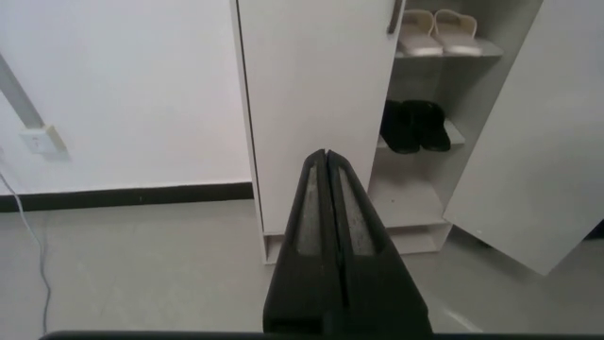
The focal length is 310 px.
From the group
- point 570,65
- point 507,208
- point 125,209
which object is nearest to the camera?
point 570,65

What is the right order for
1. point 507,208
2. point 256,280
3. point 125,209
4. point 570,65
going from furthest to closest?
1. point 125,209
2. point 256,280
3. point 507,208
4. point 570,65

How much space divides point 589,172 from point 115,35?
40.21 inches

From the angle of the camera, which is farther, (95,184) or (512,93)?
(95,184)

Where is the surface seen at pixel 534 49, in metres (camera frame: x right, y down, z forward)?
(0.406, -0.215, 0.532)

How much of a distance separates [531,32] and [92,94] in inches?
38.55

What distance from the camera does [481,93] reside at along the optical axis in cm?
67.6

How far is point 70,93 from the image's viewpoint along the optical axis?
31.19 inches

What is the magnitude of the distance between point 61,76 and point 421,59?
3.028 ft

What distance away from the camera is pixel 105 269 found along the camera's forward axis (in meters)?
0.89

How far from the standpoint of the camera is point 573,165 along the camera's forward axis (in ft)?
1.87

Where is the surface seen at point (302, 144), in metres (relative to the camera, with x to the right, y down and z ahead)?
(0.003, -0.058, 0.611)

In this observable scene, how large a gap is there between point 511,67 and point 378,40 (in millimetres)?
275

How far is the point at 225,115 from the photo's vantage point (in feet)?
2.87

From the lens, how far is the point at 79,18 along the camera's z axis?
0.69m

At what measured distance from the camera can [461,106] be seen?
0.75 meters

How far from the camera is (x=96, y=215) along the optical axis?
1.02 m

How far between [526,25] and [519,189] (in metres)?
0.32

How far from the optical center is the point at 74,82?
0.78 meters

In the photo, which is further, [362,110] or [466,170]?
[466,170]

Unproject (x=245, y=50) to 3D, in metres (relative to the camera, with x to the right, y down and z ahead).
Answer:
(-0.085, -0.189, 0.476)

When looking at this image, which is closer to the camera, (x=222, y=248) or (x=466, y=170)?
(x=466, y=170)

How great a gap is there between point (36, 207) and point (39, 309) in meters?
0.37
